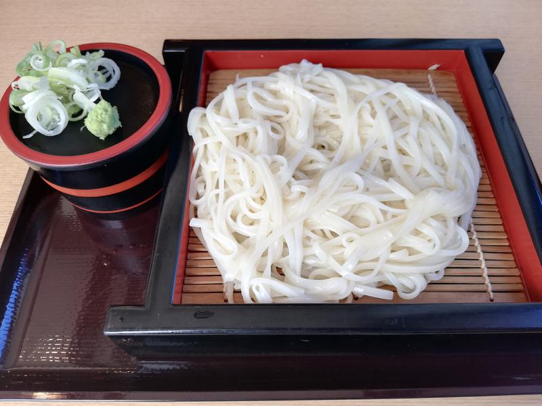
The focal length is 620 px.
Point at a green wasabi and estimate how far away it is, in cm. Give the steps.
Position in the image: (103, 120)
Endpoints: (95, 134), (110, 105)
Size in pixels = sqrt((110 - 95)^2 + (134 - 105)^2) = 33 px
Real size: about 1.9 cm
Distance = focal length * real size / size in pixels = 620 * 1.9 / 33 = 35.7 cm
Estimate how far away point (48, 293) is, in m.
0.377
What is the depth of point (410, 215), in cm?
35.0
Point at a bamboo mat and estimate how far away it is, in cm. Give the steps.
Position in the image: (460, 269)
Endpoints: (192, 231), (506, 234)
Size in pixels = sqrt((506 - 192)^2 + (234 - 231)^2) = 314 px
Real size: about 18.2 cm
Distance = focal length * real size / size in pixels = 620 * 18.2 / 314 = 35.9 cm
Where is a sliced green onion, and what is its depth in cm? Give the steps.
Position in the image: (65, 88)
Endpoints: (13, 82), (115, 107)
Size in pixels = sqrt((115 - 13)^2 + (107 - 82)^2) = 105 px
Real size: about 6.0 cm
Distance = focal length * real size / size in pixels = 620 * 6.0 / 105 = 35.4 cm
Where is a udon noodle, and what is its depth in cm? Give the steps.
Position in the image: (330, 187)
Endpoints: (192, 176), (474, 195)
Size in pixels = sqrt((474 - 192)^2 + (195 - 176)^2) = 283 px
Real size: about 16.5 cm
Distance = focal length * real size / size in pixels = 620 * 16.5 / 283 = 36.1 cm
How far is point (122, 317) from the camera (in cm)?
32.3
